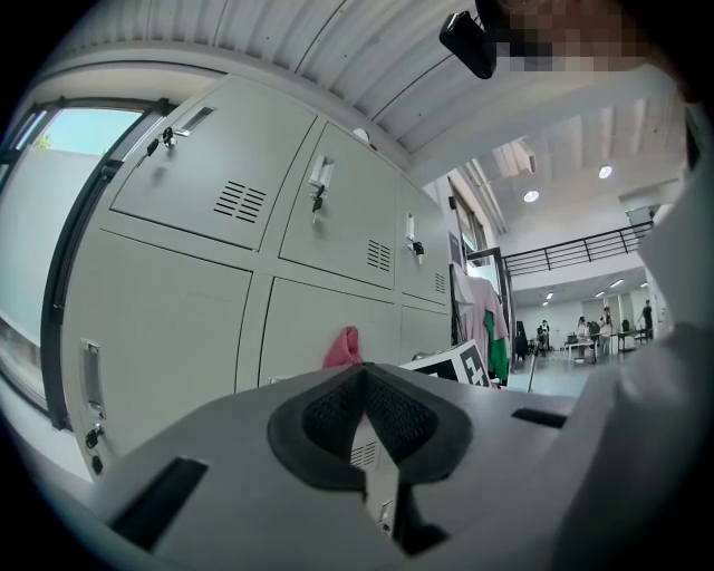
Operator: From this vantage point, how far off is the spot at pixel <499, 240> in cm? A rough figure will do. Just the number.
Robot: 401
Operator: From this vantage point, how far off is the spot at pixel <372, 288> in cm? A rough figure will do. Just the number.
Robot: 35
Operator: From this vantage point, how far off is the spot at pixel <232, 361> in cm? A rough figure will do. Just the number.
Robot: 18
Operator: From this vantage point, how far off is the spot at pixel <264, 312> in cm? A rough figure will do. Just the number.
Robot: 22
Operator: From this vantage point, how far off is the spot at pixel <421, 173> in cm? A rough figure will do. Just the number.
Robot: 128
Operator: From this vantage point, how far off is the spot at pixel <380, 219> in cm? A rough figure will do. Just the number.
Robot: 41
Operator: What's the z-distance of the spot at pixel <431, 157> from the camera in cm? A rough figure will do. Just the number.
Robot: 117
